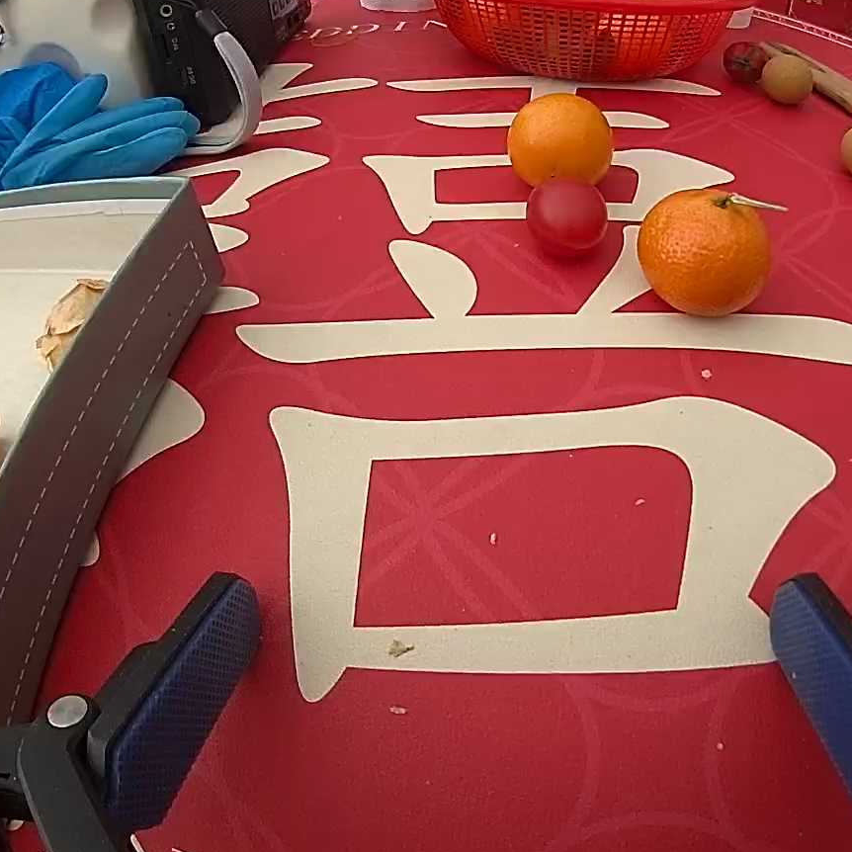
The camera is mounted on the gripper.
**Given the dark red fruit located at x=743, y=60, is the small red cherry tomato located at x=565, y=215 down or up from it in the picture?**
Down.

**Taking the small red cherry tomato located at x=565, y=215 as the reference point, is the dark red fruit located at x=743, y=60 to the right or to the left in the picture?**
Right.

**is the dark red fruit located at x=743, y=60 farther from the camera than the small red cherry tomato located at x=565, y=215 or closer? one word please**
Farther.

